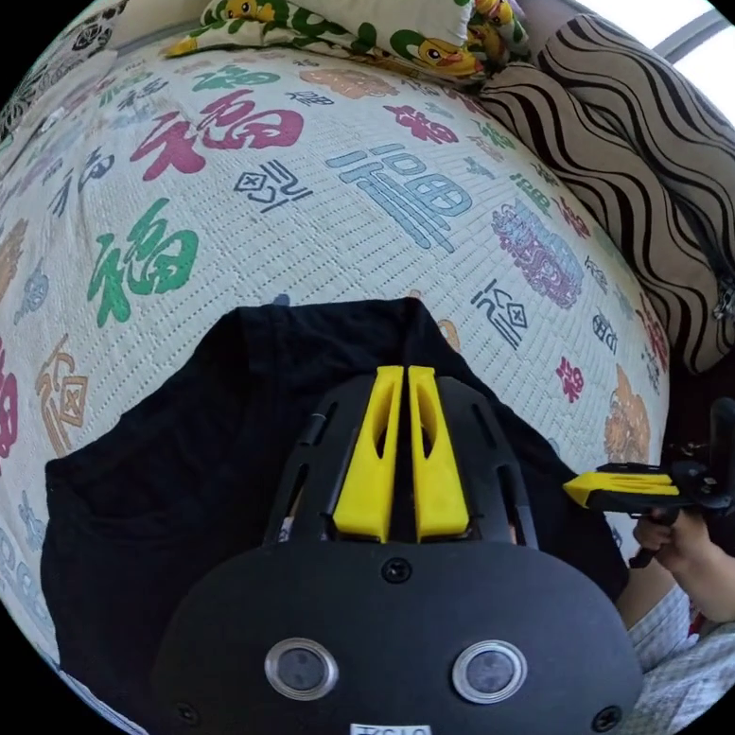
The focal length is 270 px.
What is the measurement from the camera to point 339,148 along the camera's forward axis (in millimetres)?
229

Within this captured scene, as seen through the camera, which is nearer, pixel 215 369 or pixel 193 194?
pixel 215 369

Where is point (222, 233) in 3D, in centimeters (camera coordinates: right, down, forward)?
(-11.2, -9.9, 17.1)

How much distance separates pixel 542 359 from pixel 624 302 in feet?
1.173

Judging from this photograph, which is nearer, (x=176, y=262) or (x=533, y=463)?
(x=176, y=262)

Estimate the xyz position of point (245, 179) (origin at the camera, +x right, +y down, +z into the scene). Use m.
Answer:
(-0.114, -0.164, 0.188)

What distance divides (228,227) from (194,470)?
0.555ft

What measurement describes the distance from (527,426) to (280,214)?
0.882 feet

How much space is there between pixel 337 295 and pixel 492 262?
0.547 feet

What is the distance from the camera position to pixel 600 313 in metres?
0.289

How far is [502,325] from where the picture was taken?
8.51 inches

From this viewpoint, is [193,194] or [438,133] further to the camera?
[438,133]

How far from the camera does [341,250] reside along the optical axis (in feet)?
0.633

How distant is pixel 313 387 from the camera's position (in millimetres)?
154

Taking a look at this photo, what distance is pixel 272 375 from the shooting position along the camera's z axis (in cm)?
14.5

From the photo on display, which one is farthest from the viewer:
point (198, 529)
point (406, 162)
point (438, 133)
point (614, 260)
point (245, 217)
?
point (614, 260)

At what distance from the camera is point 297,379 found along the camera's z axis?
15.0cm

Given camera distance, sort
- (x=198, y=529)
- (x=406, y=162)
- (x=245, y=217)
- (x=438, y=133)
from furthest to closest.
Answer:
(x=438, y=133)
(x=406, y=162)
(x=245, y=217)
(x=198, y=529)

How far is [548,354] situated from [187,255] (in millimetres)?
327

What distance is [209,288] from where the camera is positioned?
16.0cm

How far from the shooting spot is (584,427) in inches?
8.57

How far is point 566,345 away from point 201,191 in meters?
0.392

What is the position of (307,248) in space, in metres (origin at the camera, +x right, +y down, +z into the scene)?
(-0.046, -0.088, 0.186)
